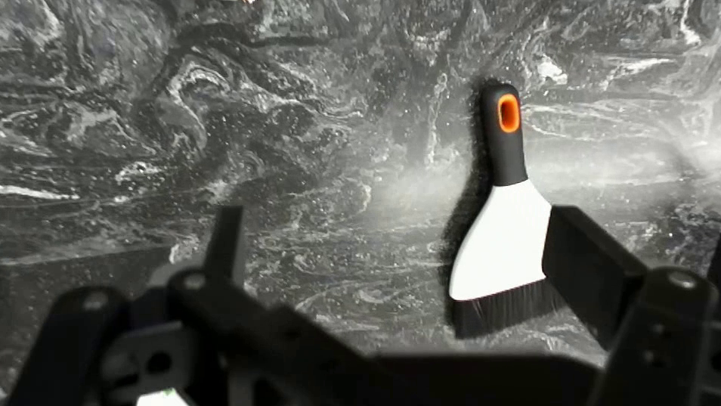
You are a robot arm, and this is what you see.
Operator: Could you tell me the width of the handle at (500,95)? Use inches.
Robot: 1.4
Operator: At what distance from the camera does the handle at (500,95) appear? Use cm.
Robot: 54.1
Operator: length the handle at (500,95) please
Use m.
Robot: 0.107
